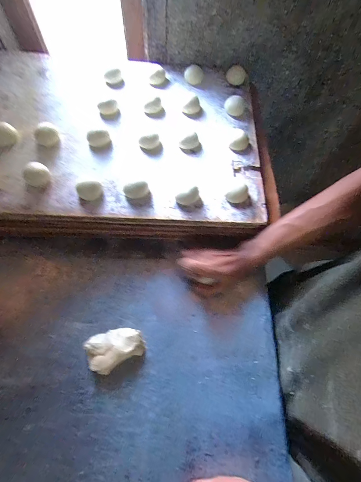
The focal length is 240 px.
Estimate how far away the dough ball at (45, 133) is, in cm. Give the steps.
Opposite edges: (34, 134), (59, 134)
True size ≈ 4.9 cm
Size in the image = 59 - 34 = 25 px
Depth = focal length * true size / size in the image = 240 * 4.9 / 25 = 47.0 cm
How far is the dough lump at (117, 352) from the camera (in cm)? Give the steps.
Opposite edges: (87, 360), (144, 341)
True size ≈ 9.9 cm
Size in the image = sqrt((144 - 87)^2 + (360 - 341)^2) = 60 px
Depth = focal length * true size / size in the image = 240 * 9.9 / 60 = 39.6 cm
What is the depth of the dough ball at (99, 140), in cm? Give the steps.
Opposite edges: (86, 139), (111, 139)
True size ≈ 4.8 cm
Size in the image = 111 - 86 = 25 px
Depth = focal length * true size / size in the image = 240 * 4.8 / 25 = 46.1 cm
